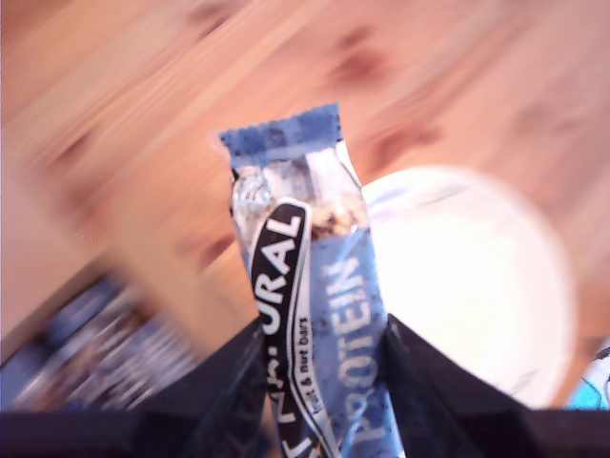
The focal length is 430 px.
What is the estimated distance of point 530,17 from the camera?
38.1 centimetres

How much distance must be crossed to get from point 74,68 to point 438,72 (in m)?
0.289

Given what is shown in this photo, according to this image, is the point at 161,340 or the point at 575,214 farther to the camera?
the point at 575,214

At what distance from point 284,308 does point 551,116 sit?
1.131 feet

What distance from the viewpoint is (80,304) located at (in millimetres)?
240

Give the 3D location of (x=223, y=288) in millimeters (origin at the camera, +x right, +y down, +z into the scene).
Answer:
(-63, 39, 311)

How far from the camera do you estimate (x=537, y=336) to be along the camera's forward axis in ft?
1.056

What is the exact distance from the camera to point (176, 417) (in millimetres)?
68

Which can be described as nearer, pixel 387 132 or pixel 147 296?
pixel 147 296

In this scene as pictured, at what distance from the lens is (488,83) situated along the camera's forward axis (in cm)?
36.6

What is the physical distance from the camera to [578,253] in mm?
347

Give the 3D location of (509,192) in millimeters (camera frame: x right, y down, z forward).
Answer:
(160, -34, 350)

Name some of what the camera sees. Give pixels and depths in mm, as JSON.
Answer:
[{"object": "snackbar", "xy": [315, 315], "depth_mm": 121}]

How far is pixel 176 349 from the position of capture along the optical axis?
0.796 feet

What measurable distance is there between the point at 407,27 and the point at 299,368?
336mm

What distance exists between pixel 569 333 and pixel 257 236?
0.307m

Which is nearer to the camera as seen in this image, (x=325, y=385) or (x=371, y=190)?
(x=325, y=385)

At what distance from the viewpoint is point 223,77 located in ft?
1.120
